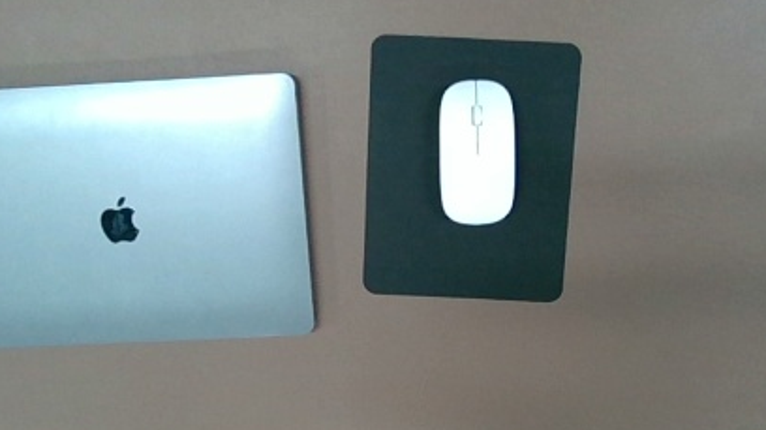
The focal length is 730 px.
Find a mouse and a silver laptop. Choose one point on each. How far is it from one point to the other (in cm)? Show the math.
Mouse: at (475, 106), depth ≈ 55.7 cm
Silver laptop: at (117, 213), depth ≈ 58.4 cm
Difference across the image ≈ 29.8 cm
Depth difference = 58.4 - 55.7 = 2.7 cm
Total distance = √(difference across the image² + depth difference²) = √(29.8² + 2.7²) = 29.9 cm
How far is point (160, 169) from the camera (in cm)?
57.8
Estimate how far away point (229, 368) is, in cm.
61.5
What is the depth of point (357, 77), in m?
0.573
